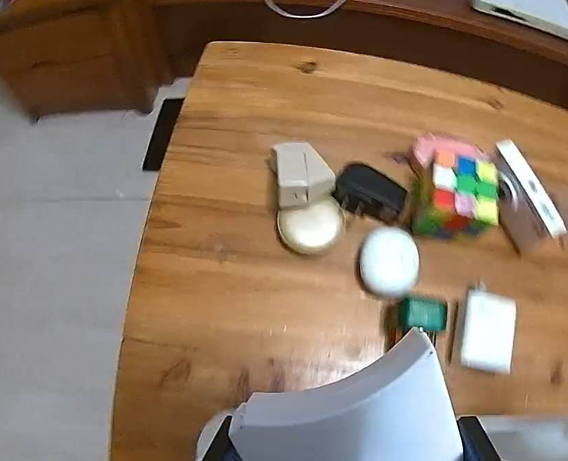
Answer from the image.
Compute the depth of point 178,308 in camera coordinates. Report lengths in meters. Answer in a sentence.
The distance between the lens and point 178,308 is 0.319 meters.

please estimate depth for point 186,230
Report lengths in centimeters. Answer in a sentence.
The z-distance from the camera to point 186,230 is 34.4 centimeters.

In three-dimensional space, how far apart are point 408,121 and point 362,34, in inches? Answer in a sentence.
Measured in 3D, the distance from point 408,121 to point 362,34 is 28.5 inches.

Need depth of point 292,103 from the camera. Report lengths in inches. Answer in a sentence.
From the lens, point 292,103 is about 15.5 inches away.

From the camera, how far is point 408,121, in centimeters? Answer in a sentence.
From the lens, point 408,121 is about 39.0 centimeters away.

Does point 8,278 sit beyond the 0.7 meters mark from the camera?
yes

